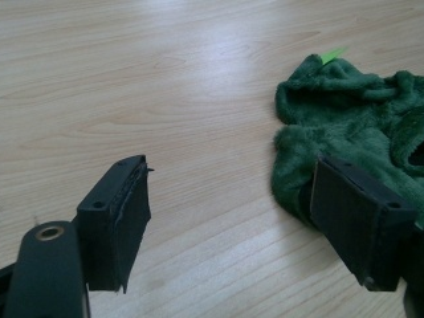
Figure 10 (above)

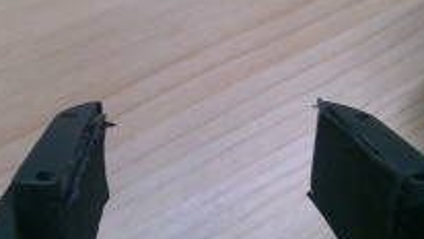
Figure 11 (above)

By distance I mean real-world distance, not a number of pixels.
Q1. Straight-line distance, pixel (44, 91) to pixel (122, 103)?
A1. Straight line: 3.2 cm.

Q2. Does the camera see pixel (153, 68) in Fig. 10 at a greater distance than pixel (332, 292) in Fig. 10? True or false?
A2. true

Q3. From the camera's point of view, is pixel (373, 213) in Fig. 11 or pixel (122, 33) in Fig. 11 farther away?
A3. It would be pixel (122, 33) in Fig. 11.

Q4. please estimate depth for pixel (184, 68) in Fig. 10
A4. 26.0 cm.

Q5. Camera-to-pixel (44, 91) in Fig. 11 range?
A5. It's 17.1 cm away.

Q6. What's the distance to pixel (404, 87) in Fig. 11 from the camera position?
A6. Maybe 19.8 cm.

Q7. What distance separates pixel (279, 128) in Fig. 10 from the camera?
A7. Somewhere near 23.3 cm.

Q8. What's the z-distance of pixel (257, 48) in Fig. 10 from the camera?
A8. The depth is 29.5 cm.

